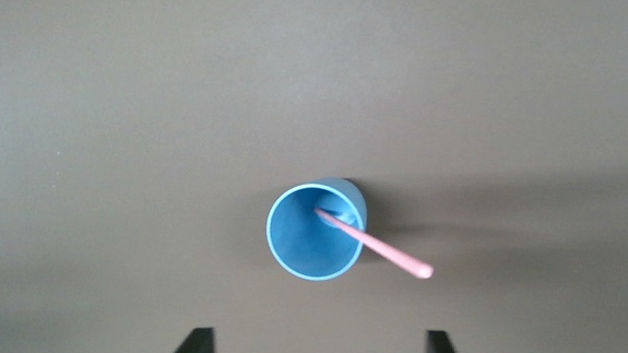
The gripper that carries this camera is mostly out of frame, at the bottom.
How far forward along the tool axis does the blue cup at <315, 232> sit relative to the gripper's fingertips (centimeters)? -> around 25 cm
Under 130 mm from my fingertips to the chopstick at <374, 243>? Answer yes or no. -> yes
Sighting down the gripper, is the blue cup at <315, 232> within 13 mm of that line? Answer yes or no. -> no
